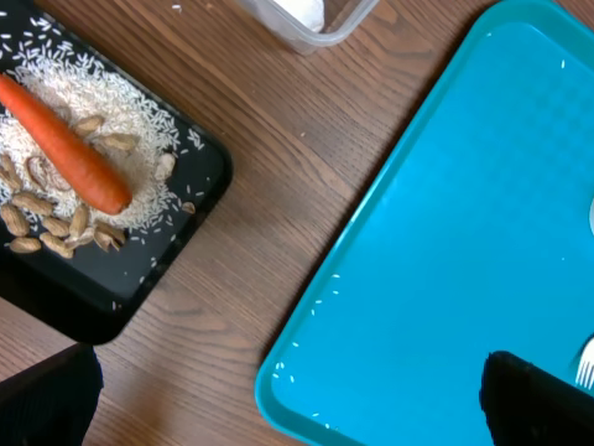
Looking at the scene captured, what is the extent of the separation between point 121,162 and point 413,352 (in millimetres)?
296

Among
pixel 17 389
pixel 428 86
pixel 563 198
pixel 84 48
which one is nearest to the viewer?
pixel 17 389

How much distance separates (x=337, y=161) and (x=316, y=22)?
10.4 cm

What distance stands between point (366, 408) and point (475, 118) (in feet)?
0.900

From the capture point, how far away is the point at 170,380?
354mm

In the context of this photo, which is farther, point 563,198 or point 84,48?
point 563,198

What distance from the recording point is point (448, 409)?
0.383 metres

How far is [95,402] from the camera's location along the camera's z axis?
9.5 centimetres

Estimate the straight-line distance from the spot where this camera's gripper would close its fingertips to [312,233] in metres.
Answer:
0.244

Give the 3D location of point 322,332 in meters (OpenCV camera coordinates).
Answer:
(0.022, 0.096, 0.354)

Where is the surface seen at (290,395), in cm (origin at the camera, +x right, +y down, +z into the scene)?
(-0.6, 15.7, 36.4)

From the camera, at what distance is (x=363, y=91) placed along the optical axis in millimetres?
317

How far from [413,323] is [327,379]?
3.66 inches

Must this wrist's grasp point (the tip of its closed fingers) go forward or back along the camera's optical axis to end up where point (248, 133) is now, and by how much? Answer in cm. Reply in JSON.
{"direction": "forward", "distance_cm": 22.0}

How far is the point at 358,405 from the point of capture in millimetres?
373

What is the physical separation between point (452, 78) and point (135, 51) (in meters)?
0.243

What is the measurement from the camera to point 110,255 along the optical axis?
32.2 cm

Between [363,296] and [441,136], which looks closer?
[441,136]

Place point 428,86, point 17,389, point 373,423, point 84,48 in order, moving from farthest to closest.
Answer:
point 373,423
point 428,86
point 84,48
point 17,389

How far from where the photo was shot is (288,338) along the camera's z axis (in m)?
0.350

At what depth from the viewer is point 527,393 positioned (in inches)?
3.08

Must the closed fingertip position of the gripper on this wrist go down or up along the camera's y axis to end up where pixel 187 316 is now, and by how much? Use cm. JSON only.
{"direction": "down", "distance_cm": 4.6}

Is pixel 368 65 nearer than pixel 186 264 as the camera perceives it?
Yes

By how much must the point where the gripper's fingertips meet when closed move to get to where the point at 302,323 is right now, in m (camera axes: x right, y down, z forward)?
(0.007, 0.054, 0.255)

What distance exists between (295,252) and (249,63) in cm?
15.3

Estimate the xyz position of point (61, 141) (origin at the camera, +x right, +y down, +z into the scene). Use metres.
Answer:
(-0.164, -0.056, 0.276)

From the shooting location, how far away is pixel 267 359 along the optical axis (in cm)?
34.6
